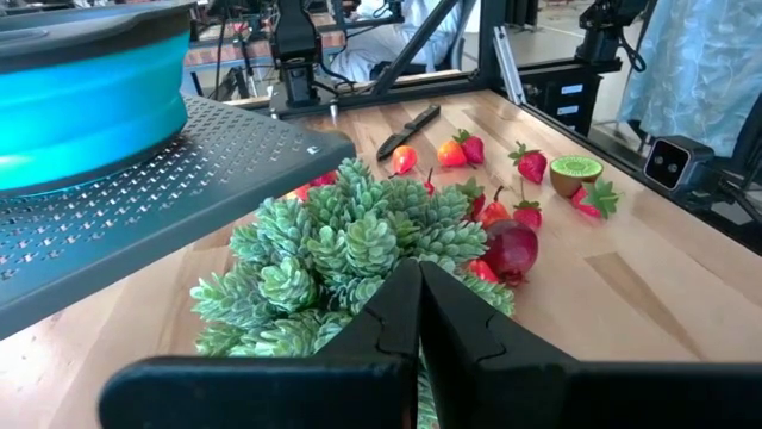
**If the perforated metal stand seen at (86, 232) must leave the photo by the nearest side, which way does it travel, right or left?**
left

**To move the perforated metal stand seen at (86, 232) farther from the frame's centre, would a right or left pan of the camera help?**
right

